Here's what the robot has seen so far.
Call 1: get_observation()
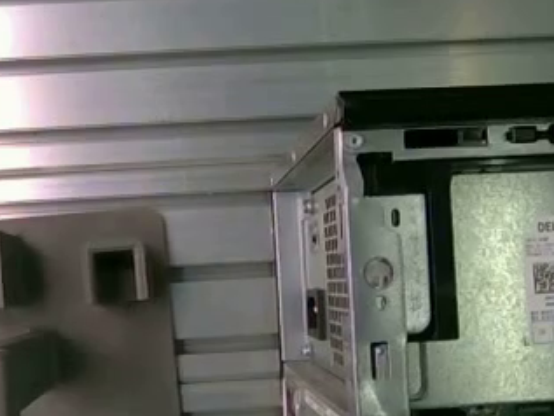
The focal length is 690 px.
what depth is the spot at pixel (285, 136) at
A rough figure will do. About 39 centimetres
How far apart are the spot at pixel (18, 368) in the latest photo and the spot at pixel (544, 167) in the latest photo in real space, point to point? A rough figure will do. About 21 centimetres
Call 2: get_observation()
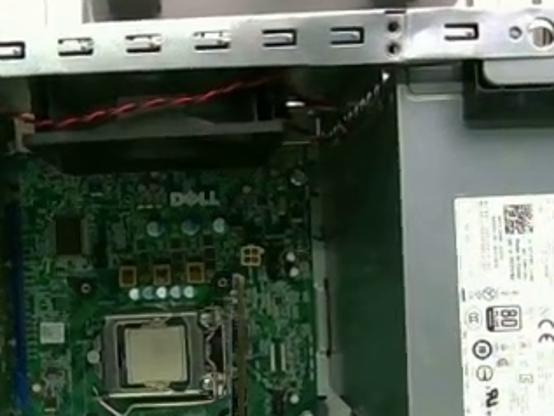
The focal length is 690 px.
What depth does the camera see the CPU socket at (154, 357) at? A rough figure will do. About 36 centimetres
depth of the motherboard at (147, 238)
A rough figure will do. About 37 centimetres
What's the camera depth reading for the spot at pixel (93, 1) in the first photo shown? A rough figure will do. About 38 centimetres
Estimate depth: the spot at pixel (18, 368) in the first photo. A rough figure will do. About 26 centimetres
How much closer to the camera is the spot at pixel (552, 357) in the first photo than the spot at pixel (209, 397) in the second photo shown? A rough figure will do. 13 centimetres
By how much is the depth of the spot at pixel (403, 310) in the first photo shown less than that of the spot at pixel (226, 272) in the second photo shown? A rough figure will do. 16 centimetres
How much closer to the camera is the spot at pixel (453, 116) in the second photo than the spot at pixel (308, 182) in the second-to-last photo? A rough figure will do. 9 centimetres
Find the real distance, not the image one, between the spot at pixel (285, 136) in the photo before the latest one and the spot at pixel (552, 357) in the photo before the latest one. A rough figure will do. About 20 centimetres
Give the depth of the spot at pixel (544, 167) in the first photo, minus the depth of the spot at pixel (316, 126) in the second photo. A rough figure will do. -11 centimetres
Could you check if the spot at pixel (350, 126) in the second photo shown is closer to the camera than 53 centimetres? Yes
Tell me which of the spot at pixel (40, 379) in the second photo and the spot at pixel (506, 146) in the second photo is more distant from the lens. The spot at pixel (40, 379) in the second photo
